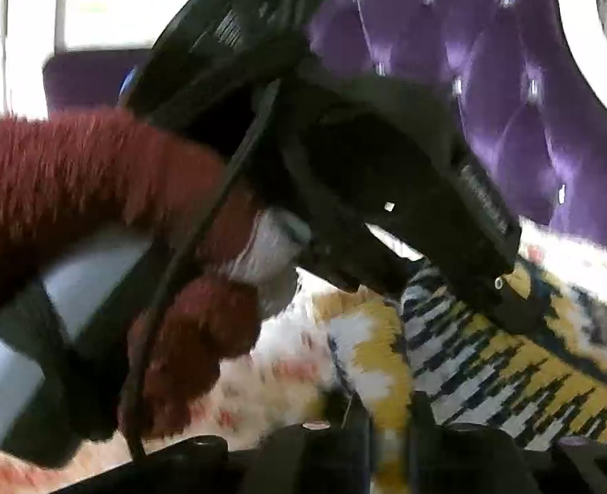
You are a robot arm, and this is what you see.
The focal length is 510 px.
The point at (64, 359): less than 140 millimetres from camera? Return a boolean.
True

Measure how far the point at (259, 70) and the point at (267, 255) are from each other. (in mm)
43

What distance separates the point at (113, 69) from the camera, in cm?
54.8

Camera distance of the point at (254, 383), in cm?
26.4

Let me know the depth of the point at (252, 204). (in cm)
11.9

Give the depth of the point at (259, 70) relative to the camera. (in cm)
11.2

